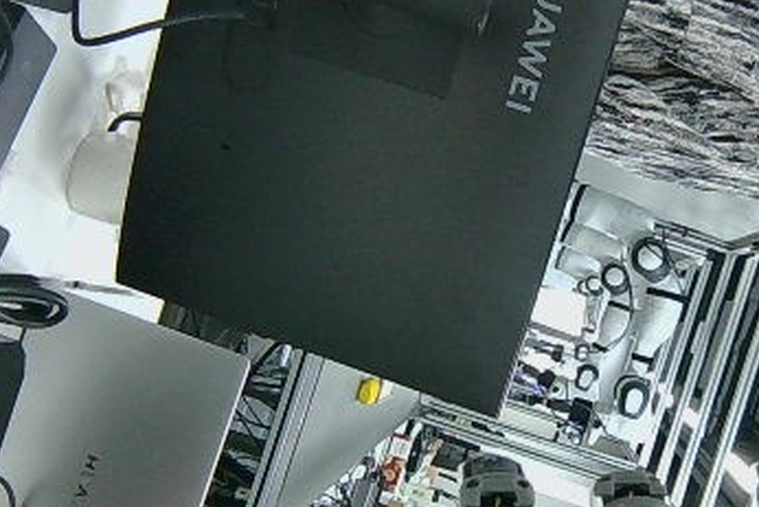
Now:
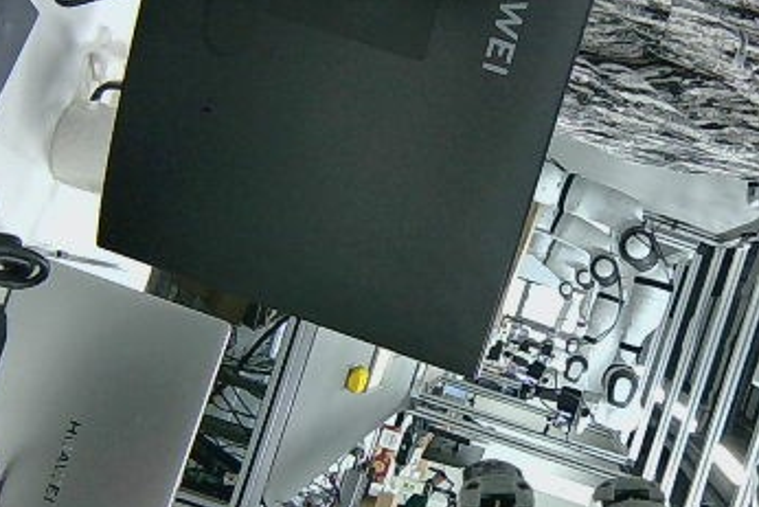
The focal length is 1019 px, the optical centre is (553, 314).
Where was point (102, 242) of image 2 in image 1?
[120, 277]
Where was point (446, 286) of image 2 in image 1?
[467, 324]
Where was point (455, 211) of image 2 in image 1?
[476, 250]
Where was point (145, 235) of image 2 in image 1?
[163, 271]
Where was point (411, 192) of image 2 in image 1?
[432, 230]
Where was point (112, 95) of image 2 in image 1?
[131, 126]
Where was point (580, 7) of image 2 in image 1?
[603, 44]
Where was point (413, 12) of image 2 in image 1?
[434, 49]
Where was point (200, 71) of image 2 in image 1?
[219, 107]
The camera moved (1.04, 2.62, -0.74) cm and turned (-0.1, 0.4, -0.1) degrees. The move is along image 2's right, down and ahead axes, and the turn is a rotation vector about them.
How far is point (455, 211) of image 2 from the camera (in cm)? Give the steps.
Same point in image 1: (476, 250)
Lens distortion: small
With the camera's turn undone = (476, 250) rotated by (0.1, -0.4, 0.1) degrees = (469, 248)
Shift in y = 248 − 211 = 37 px
Pixels from centre = 248 − 314 = -66 px
Depth = (focal length × move down − pixels from centre × move ahead) ÷ shift = (1019 × 2.62 − (-66) × (-0.74)) ÷ 37 = (2669.78 − 48.84) ÷ 37 = 2620.94 ÷ 37 = 70.8 cm
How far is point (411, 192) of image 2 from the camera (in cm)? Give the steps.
Same point in image 1: (432, 230)
Lens distortion: small
With the camera's turn undone = (432, 230) rotated by (0.1, -0.4, 0.1) degrees = (425, 228)
Shift in y = 228 − 192 = 36 px
Pixels from centre = 228 − 314 = -86 px
Depth = (focal length × move down − pixels from centre × move ahead) ÷ shift = (1019 × 2.62 − (-86) × (-0.74)) ÷ 36 = (2669.78 − 63.64) ÷ 36 = 2606.14 ÷ 36 = 72.4 cm
